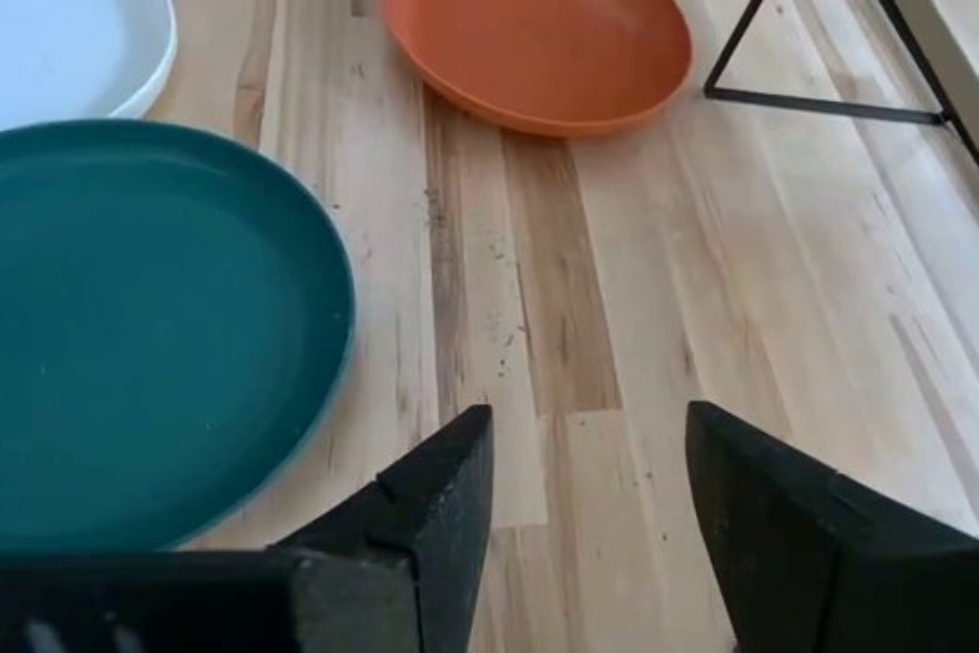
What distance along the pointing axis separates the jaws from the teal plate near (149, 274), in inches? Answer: 6.0 in
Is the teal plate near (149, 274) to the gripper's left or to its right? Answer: left
